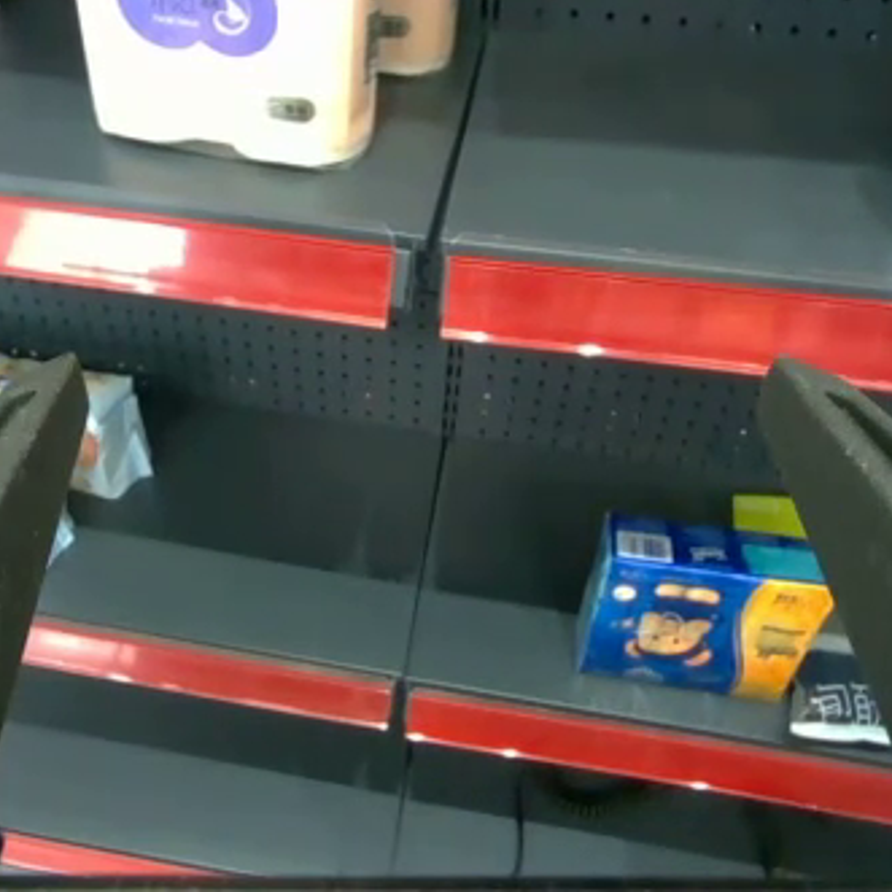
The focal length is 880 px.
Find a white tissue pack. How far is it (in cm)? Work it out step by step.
Pixel: (222, 4)
Opposite edges: (84, 44), (375, 44)
Apparent size = 375 - 84 = 291 px
Real size ~ 14.8 cm
Distance from the camera = focal length * real size / apparent size = 880 * 14.8 / 291 = 44.8 cm
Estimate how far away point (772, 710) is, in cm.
65.9
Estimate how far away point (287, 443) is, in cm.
84.8
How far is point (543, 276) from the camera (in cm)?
40.4
